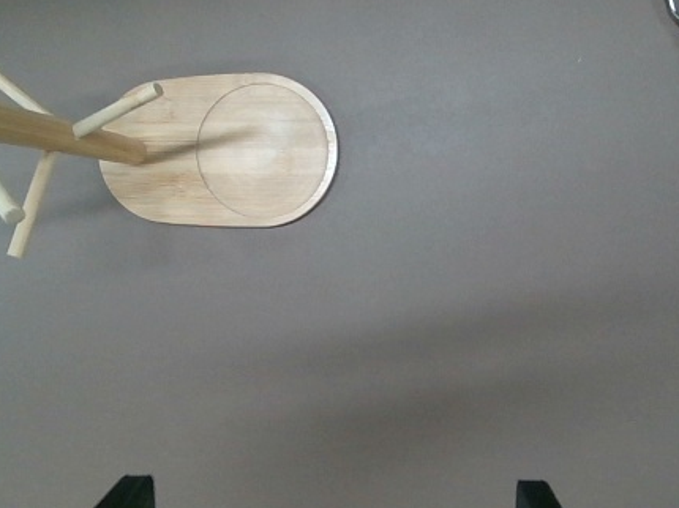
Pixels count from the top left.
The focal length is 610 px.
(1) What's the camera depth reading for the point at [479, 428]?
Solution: 558 mm.
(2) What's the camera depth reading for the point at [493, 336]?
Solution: 550 mm.
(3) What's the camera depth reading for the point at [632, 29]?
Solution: 517 mm.
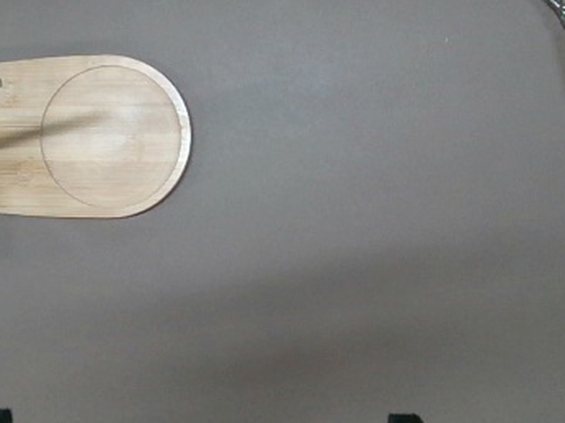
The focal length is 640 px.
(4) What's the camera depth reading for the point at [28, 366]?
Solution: 541 mm.
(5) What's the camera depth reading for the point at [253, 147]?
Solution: 533 mm.
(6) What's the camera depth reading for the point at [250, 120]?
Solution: 531 mm.
